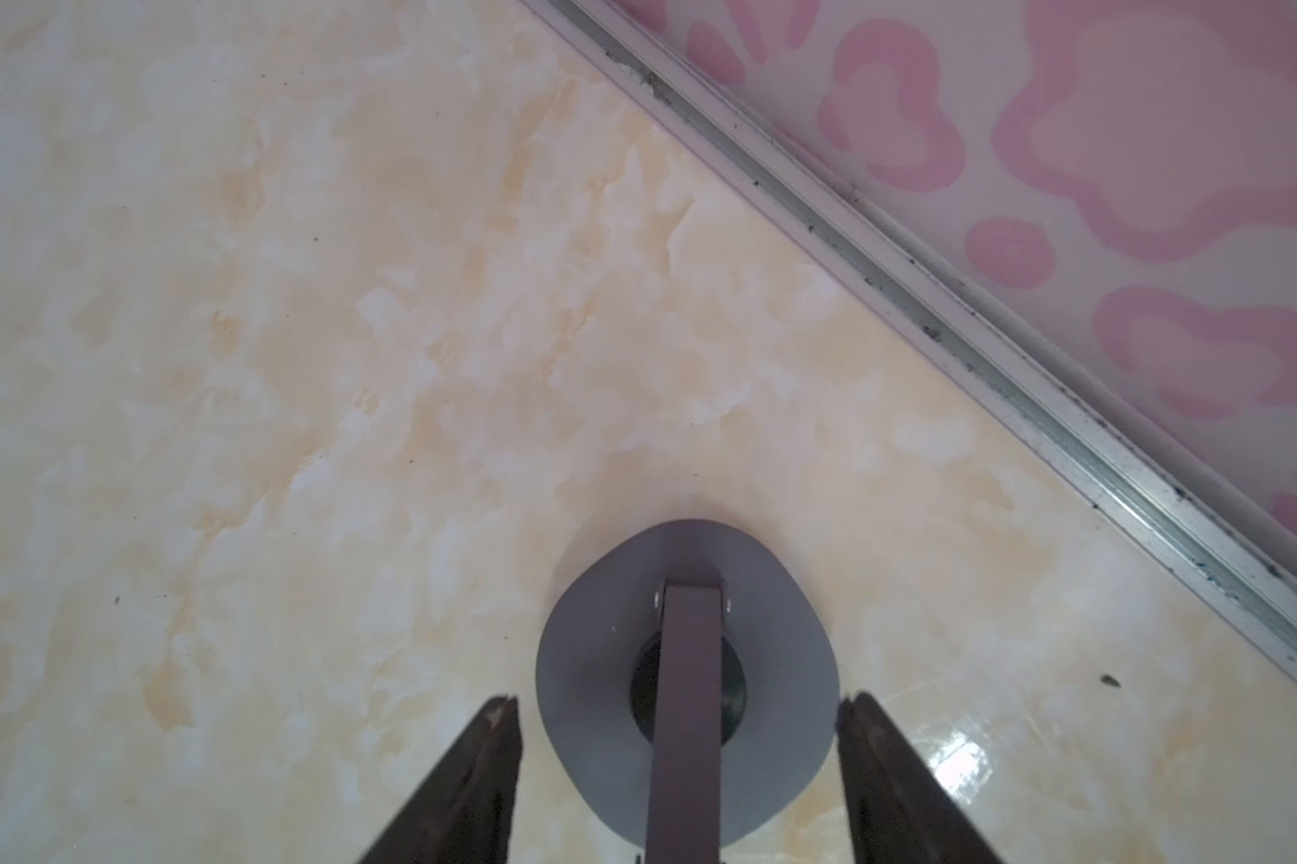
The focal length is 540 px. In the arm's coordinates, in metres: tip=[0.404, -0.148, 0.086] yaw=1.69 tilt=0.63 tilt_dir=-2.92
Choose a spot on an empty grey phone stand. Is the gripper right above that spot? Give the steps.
Empty grey phone stand: at (600, 689)
Going straight down, the gripper lands at: (678, 672)
Error right in the picture: about -0.024 m
Error up in the picture: about -0.012 m
Picture right, in the arm's axes = (cos(yaw), sin(yaw)) = (cos(1.69), sin(1.69)) = (-0.119, 0.993)
Picture up, in the arm's axes = (-sin(yaw), cos(yaw)) = (-0.993, -0.119)
Move = error right * picture right + error up * picture up = -0.024 * (-0.119, 0.993) + (-0.012) * (-0.993, -0.119) = (0.015, -0.022) m
Target = tip + move = (0.404, -0.148) + (0.015, -0.022) = (0.419, -0.170) m
Distance to move = sqrt(0.015^2 + (-0.022)^2) = 0.027 m
Lined up (within 0.02 m)? 0.027 >= 0.02, so no
